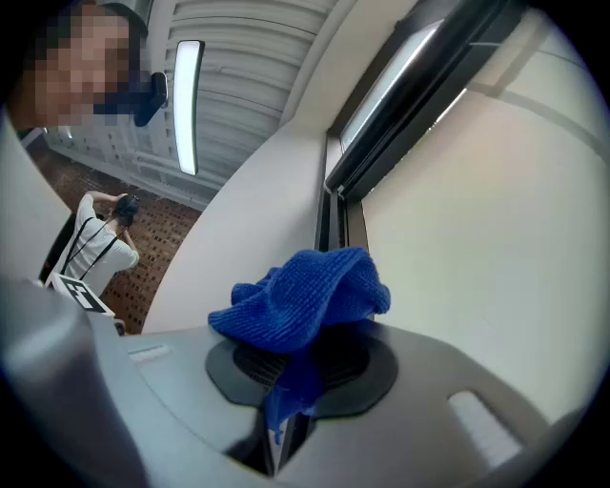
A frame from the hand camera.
- how far apart the surface at <267, 167> and the surface at <289, 167>
In centimetres, please.
- 8.9 cm.
- From where the camera is, is the surface at <220, 248> the more distant one compared to the surface at <220, 150>?
- No.
- is the surface at <363, 306> further away than 4.2 cm from cam
- Yes.
- The surface at <289, 167> closer than the surface at <415, 174>?
- No.
- how far apart the surface at <415, 174> and the surface at <220, 248>
In centimetres, please.
- 41.0 cm.
- Does the surface at <383, 220> appear closer to the camera than the surface at <267, 167> in this picture?
- Yes.
- Give an estimate of the distance between the surface at <220, 150> and the surface at <383, 220>. In centimetres, please.
- 184.1 cm.
